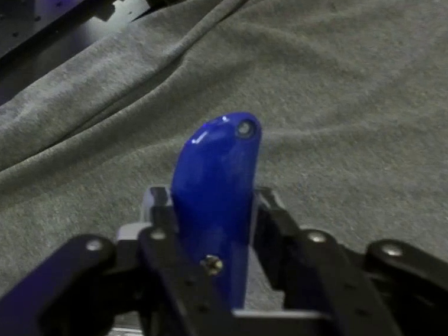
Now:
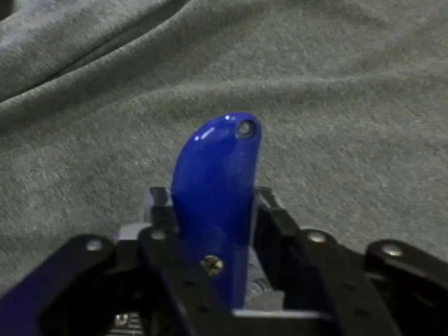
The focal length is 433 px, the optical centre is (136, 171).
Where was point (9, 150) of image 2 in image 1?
[30, 198]
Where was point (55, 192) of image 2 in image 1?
[66, 234]
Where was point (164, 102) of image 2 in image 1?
[158, 155]
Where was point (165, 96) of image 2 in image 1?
[158, 150]
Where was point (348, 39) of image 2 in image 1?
[326, 92]
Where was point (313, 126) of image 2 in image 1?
[289, 174]
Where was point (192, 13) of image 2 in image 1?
[180, 79]
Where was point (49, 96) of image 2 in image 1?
[61, 154]
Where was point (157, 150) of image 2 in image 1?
hidden
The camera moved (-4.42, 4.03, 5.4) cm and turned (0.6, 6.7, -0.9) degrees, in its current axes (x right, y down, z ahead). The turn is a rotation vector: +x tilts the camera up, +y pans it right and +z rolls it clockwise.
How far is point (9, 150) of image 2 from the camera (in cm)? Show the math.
Match in image 1: (30, 198)
Lens distortion: small
Without the rotation = (30, 198) rotated by (-0.6, -6.7, 0.9) degrees = (-26, 201)
Shift in y = 201 - 150 = 51 px
Pixels from centre = 201 - 171 = 30 px
Depth = (focal length * move down - pixels from centre * move ahead) / shift = (433 * 4.03 - 30 * 5.4) / 51 = (1744.99 - 162) / 51 = 1582.99 / 51 = 31.0 cm
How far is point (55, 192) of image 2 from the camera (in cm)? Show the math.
Match in image 1: (66, 234)
Lens distortion: small
Without the rotation = (66, 234) rotated by (-0.6, -6.7, 0.9) degrees = (12, 239)
Shift in y = 239 - 192 = 47 px
Pixels from centre = 239 - 171 = 68 px
Depth = (focal length * move down - pixels from centre * move ahead) / shift = (433 * 4.03 - 68 * 5.4) / 47 = (1744.99 - 367.2) / 47 = 1377.79 / 47 = 29.3 cm
